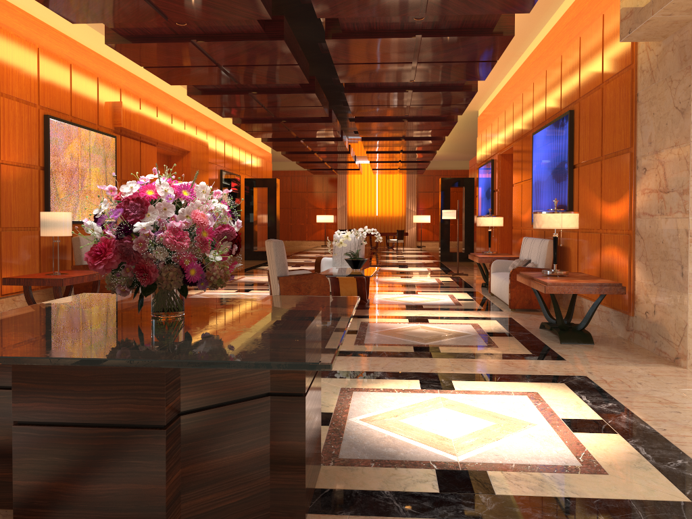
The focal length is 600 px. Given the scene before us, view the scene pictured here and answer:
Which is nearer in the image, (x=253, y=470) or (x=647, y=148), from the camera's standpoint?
(x=253, y=470)

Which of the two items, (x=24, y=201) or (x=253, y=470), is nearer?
(x=253, y=470)

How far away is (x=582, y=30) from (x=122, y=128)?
7219 millimetres

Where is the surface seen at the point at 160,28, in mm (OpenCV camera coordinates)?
(-2122, -2374, 6851)

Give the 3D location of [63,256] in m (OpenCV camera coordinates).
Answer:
(-3.99, 0.30, 8.45)

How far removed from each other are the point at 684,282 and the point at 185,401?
13.9 ft

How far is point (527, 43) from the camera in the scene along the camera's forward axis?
33.1ft

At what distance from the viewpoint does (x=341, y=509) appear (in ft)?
7.89

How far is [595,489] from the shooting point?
2.60m

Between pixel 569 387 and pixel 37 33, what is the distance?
7.66 metres

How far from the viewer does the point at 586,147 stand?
7.05 meters

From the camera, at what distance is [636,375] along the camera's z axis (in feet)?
14.9

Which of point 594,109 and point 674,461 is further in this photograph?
point 594,109

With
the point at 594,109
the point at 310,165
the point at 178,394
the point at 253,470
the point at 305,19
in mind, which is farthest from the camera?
the point at 310,165

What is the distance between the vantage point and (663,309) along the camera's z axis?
5147mm

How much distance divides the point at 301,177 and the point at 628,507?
2780 cm

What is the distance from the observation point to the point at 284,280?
643 centimetres

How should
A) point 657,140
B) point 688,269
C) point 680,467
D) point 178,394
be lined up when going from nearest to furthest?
point 178,394, point 680,467, point 688,269, point 657,140

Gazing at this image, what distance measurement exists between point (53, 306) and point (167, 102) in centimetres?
1031

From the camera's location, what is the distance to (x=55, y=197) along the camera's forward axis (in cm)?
816

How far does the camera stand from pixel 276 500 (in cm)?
232

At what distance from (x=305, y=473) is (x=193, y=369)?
62 centimetres

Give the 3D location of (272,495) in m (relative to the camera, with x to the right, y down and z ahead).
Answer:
(-0.29, 1.01, 2.32)
